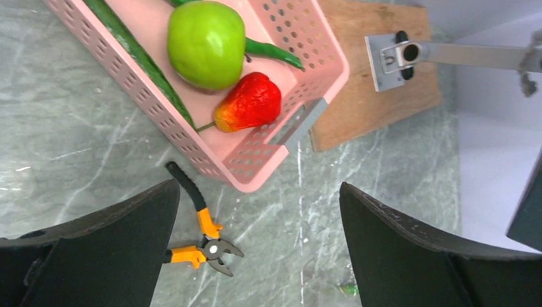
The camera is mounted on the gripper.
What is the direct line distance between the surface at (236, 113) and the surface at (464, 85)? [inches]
29.6
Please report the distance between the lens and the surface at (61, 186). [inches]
9.0
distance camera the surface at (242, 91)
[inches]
11.4
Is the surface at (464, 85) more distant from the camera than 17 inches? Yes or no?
Yes
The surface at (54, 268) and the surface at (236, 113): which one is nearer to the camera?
surface at (54, 268)
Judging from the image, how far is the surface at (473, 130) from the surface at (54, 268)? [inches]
35.7
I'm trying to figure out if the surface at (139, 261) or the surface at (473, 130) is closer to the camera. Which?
surface at (139, 261)
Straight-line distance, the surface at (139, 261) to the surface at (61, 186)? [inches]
6.9
